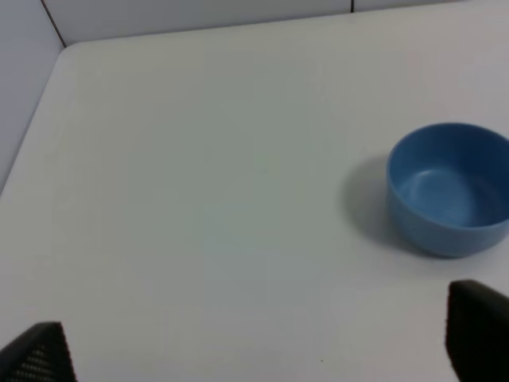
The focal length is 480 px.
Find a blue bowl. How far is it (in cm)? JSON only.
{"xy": [449, 190], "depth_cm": 44.5}
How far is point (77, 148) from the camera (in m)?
0.548
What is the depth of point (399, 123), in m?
0.524
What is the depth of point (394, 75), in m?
0.578
